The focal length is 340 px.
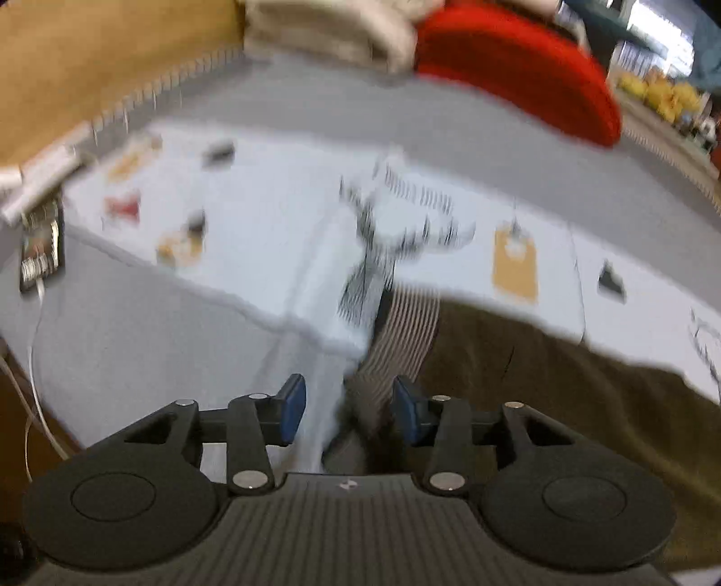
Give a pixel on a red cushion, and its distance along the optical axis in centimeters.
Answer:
[517, 67], 58.9 centimeters

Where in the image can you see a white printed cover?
[270, 216]

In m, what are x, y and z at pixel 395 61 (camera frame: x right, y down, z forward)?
(0.106, -0.599, 0.670)

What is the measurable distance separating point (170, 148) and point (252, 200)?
256mm

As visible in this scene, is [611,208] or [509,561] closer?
[509,561]

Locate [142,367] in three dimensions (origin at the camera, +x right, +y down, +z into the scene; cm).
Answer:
(-20.3, 6.2, 27.3)

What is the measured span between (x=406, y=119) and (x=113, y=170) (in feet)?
1.845

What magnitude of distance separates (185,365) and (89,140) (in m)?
0.657

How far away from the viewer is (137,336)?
0.290 meters

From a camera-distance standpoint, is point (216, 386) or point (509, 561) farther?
point (216, 386)

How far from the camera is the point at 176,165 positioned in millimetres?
451

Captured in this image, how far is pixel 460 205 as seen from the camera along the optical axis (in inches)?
17.17

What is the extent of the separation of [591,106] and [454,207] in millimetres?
594

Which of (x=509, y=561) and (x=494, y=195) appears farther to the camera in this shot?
(x=494, y=195)

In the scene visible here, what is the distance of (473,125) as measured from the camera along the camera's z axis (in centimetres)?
60.1

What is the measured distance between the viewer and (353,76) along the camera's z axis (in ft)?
2.319

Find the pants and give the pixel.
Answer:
(563,383)

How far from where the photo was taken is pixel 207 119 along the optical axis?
0.551 meters

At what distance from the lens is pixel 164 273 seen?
1.090ft

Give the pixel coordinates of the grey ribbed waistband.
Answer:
(400, 333)

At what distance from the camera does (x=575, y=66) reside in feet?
1.658
